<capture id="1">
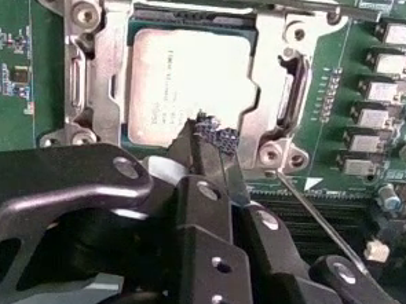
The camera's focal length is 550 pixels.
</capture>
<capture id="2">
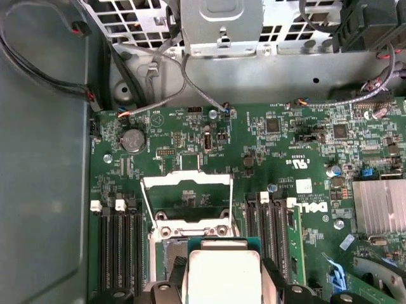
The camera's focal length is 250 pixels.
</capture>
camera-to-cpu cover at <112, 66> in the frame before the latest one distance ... 7.2 inches
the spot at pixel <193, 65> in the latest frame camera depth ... 9.7 inches
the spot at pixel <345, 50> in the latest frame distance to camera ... 7.0 inches
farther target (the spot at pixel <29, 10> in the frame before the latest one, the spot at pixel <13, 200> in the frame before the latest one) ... The spot at pixel <29, 10> in the frame before the latest one
